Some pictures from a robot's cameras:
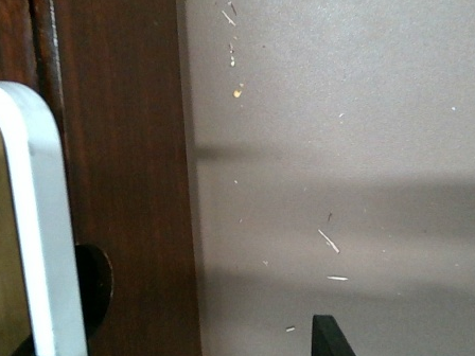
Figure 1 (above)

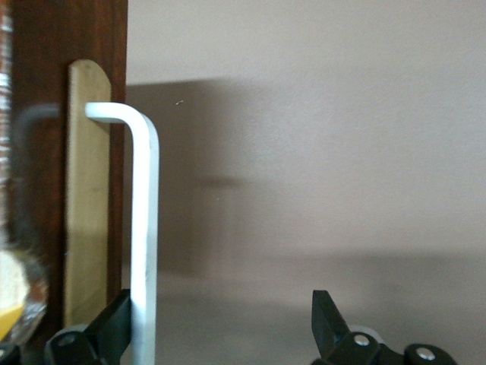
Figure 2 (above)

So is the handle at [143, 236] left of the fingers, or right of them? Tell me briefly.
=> Looks like left.
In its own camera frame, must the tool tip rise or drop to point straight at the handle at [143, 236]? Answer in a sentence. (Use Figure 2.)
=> It's up.
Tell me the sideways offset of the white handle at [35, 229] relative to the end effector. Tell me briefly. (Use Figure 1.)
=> Approximately 1.5 inches to the left.
